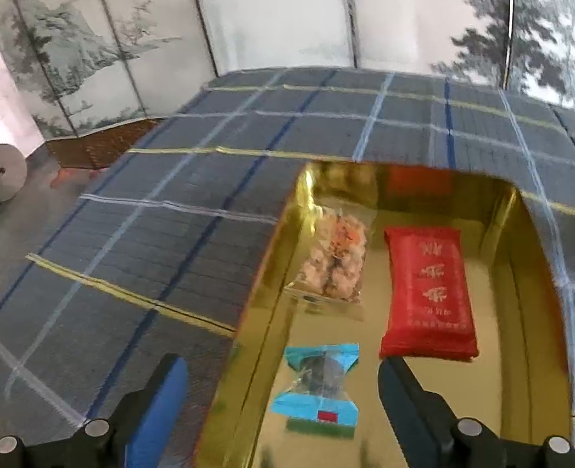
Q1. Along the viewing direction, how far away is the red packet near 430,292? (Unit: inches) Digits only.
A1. 7.9

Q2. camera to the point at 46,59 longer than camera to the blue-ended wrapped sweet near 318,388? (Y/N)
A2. Y

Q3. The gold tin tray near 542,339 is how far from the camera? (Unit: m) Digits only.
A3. 0.150

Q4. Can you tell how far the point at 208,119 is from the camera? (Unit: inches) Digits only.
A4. 19.3

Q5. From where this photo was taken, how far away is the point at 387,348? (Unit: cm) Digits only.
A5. 18.7

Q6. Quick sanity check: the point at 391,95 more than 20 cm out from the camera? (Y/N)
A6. Y

